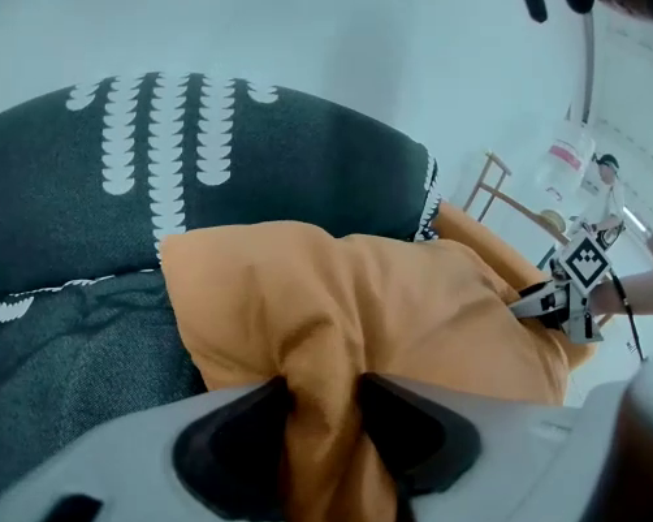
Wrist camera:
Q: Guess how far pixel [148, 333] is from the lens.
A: About 16.0 cm.
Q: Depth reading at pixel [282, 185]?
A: About 30.8 cm.
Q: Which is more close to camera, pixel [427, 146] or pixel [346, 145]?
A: Pixel [346, 145].
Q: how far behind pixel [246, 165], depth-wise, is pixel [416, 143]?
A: About 18.7 cm.
